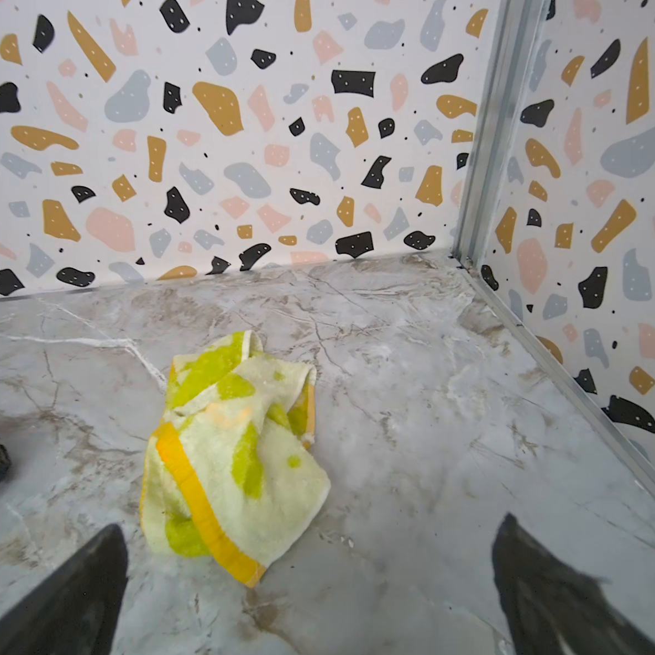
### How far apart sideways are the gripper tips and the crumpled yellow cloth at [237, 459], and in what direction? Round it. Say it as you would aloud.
left five centimetres

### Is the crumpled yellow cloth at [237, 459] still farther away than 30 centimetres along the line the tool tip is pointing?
no

